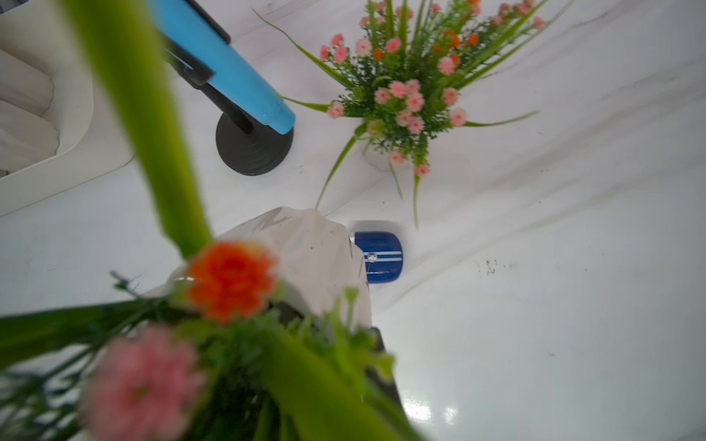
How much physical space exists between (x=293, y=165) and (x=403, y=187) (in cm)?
15.2

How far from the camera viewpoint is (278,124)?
0.241 meters

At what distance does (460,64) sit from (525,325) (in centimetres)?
26.5

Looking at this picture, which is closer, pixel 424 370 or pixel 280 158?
pixel 424 370

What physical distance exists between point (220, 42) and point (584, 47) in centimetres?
43.3

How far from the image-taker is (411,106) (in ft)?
0.539

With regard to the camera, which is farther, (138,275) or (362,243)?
(138,275)

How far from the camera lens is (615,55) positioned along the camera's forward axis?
311mm

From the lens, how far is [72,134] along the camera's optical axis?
400 mm

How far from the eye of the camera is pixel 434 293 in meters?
0.292

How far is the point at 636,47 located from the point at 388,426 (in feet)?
1.636

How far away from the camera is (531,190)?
29.7 cm

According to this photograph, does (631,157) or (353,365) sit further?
(631,157)

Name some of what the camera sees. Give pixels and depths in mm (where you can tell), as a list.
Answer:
- small blue cylinder [377,256]: 276 mm
- potted gypsophila [306,252]

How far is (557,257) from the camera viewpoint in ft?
0.921

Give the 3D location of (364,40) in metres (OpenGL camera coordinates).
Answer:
(0.015, 0.119, -0.185)

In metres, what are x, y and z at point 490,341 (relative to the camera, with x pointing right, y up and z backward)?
(0.163, -0.136, -0.275)

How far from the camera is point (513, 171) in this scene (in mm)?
303
